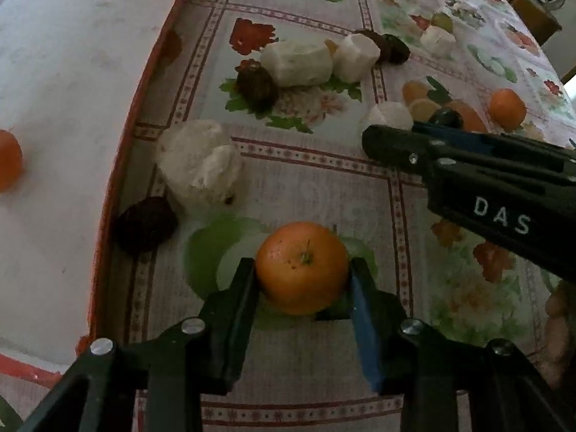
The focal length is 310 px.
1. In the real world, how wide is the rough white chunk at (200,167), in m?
Best guess: 0.031 m.
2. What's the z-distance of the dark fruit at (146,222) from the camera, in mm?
The dark fruit at (146,222) sits about 108 mm away.
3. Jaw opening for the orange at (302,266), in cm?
About 3.3 cm across.
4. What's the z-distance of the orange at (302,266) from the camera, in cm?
10.0 cm.
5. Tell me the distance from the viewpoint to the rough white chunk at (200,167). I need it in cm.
11.0 cm from the camera.
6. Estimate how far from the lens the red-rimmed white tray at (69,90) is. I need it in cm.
Depth: 13.0 cm.
